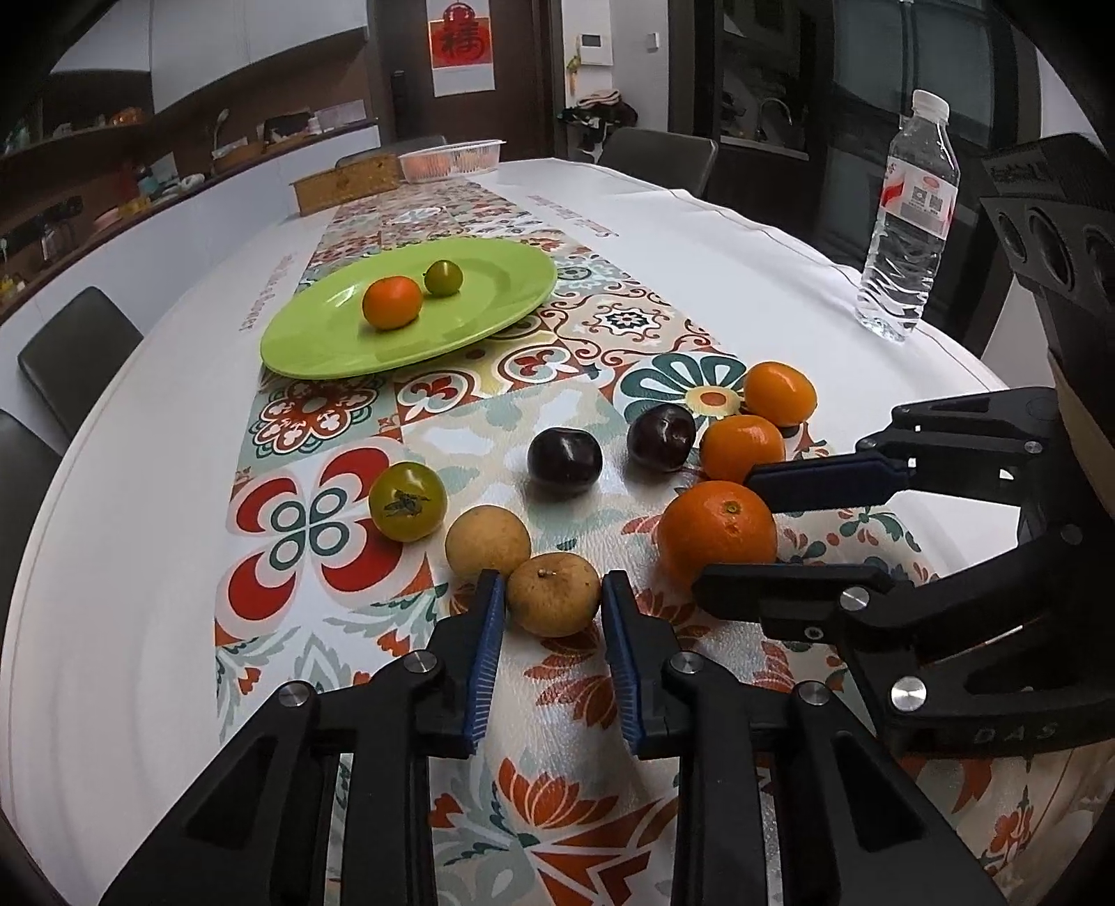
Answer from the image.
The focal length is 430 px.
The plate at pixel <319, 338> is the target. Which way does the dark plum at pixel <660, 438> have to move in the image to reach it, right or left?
left
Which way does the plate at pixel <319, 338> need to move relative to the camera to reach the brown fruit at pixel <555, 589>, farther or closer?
closer
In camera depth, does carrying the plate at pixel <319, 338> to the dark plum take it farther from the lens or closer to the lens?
closer
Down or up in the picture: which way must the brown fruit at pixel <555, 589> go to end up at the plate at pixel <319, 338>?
up
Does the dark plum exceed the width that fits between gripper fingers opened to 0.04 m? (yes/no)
No
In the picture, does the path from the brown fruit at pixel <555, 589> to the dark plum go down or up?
up
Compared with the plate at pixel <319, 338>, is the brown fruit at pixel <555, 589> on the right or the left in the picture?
right
